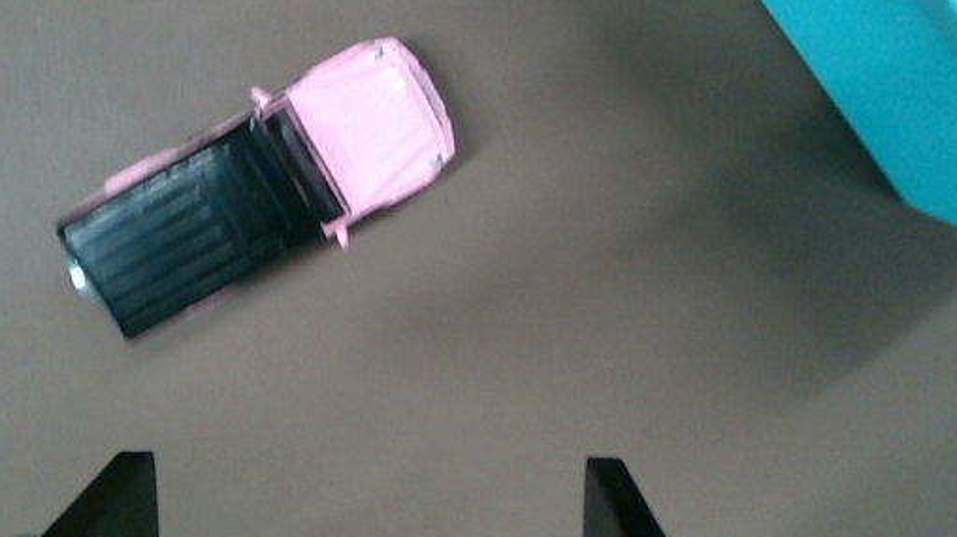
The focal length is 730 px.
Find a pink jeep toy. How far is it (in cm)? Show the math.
Location: (264, 191)
Opposite edges: (71, 267), (443, 104)
Apparent size = sqrt((443 - 71)^2 + (267 - 104)^2) = 406 px
Real size: about 13.1 cm
Distance from the camera = focal length * real size / apparent size = 730 * 13.1 / 406 = 23.6 cm
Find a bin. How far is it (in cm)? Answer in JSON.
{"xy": [873, 34], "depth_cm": 19.3}
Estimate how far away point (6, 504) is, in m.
0.271
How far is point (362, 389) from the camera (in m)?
0.261
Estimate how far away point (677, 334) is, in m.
0.255
